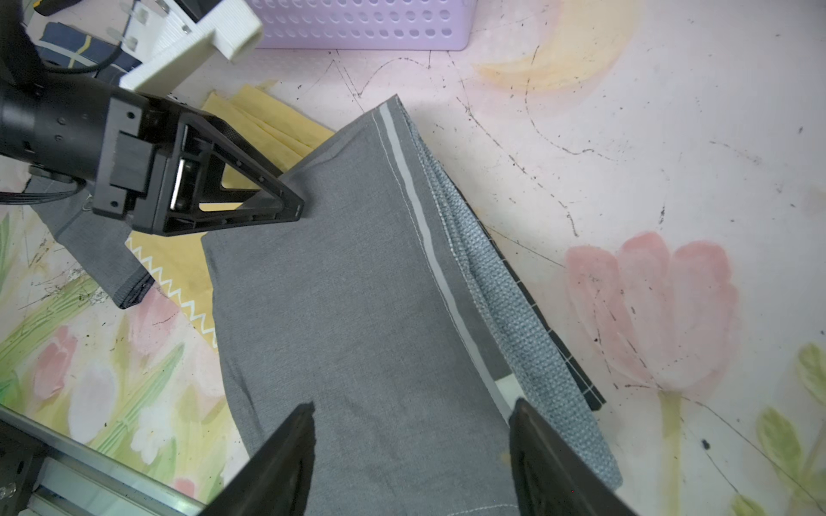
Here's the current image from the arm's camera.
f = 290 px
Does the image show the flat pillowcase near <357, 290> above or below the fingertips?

above

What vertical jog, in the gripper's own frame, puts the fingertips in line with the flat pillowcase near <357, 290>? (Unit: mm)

down 28 millimetres

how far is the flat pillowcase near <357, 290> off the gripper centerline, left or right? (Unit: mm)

left 38 millimetres

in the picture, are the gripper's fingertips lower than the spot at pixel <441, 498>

nope

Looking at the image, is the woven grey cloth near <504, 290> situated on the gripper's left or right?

right

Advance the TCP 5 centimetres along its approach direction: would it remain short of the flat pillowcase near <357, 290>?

yep

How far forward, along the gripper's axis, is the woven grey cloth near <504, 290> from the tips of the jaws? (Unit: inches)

3.8 inches

